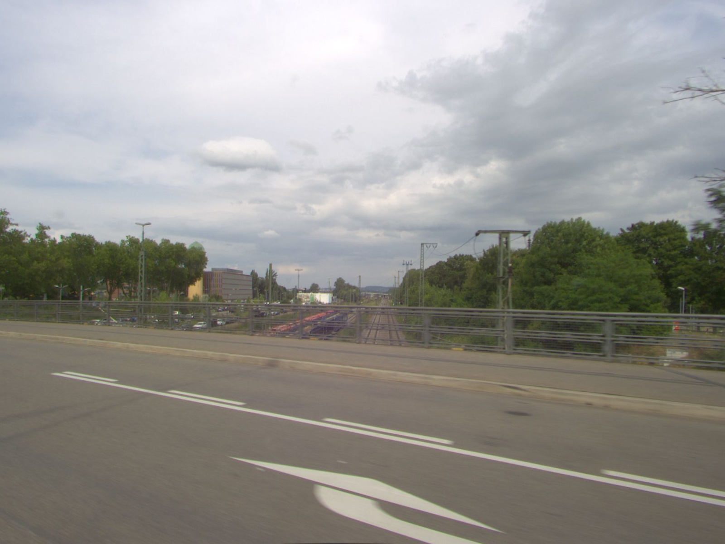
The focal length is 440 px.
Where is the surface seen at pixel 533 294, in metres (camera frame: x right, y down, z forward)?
(22.23, 2.85, 59.70)

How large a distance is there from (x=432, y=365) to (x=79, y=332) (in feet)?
41.6

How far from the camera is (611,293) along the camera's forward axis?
140ft

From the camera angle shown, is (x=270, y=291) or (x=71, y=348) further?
(x=270, y=291)

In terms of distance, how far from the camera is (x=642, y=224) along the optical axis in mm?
68735

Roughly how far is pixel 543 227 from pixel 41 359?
5884 cm

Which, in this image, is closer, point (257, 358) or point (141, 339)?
point (257, 358)

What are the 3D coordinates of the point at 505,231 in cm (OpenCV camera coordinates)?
(707, -191, 2269)

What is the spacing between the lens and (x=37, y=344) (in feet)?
41.6

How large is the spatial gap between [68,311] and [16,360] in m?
11.8

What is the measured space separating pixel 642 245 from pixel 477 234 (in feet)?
180

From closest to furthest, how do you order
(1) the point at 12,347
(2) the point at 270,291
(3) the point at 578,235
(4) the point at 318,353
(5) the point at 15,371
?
(5) the point at 15,371, (4) the point at 318,353, (1) the point at 12,347, (3) the point at 578,235, (2) the point at 270,291

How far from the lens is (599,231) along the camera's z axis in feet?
183

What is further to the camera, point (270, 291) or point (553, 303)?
point (270, 291)

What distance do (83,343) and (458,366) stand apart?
11254 mm

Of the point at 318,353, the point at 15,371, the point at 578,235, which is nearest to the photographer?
the point at 15,371

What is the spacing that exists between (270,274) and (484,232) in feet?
181

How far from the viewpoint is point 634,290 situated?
4137 centimetres

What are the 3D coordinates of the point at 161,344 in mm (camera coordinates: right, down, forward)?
(-5657, 1951, 12110)

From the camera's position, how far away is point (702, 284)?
54.3 meters

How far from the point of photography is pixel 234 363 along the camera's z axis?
997 cm

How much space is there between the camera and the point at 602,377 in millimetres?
8436

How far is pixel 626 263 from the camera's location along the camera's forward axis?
43.8 metres
